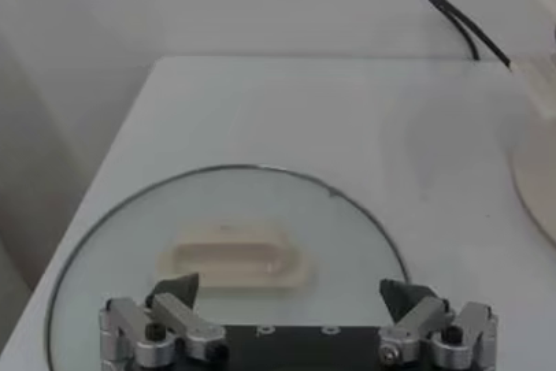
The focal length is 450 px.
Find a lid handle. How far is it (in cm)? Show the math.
Location: (237, 259)
Endpoints: (159, 257), (308, 257)
Apparent size = 308 - 159 = 149 px
Actual size ≈ 11.1 cm
Distance from the camera = focal length * actual size / apparent size = 450 * 11.1 / 149 = 33.5 cm
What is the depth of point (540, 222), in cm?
39.6
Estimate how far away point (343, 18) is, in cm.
59.5
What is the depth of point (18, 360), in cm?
32.2
